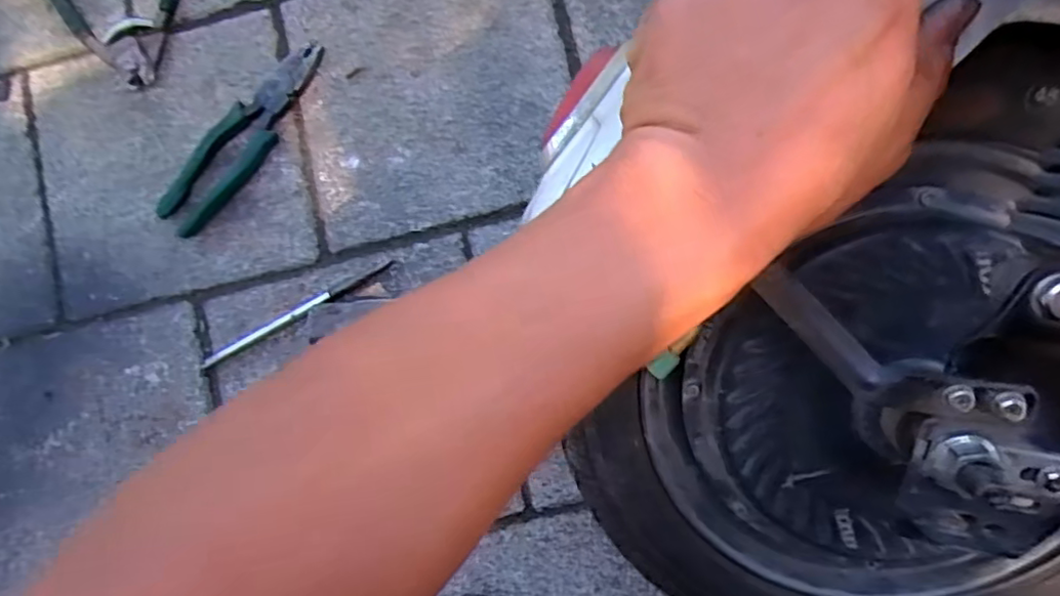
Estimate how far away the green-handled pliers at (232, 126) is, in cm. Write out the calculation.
Edge pixels: (322, 45), (176, 233)
Actual size parallel to the image plane ≈ 21.3 cm
Apparent size = √((322 − 176)² + (233 − 45)²) = 238 px
Focal length ≈ 620 px
Distance = focal length × actual size ÷ apparent size = 620 × 21.3 ÷ 238 = 55.5 cm
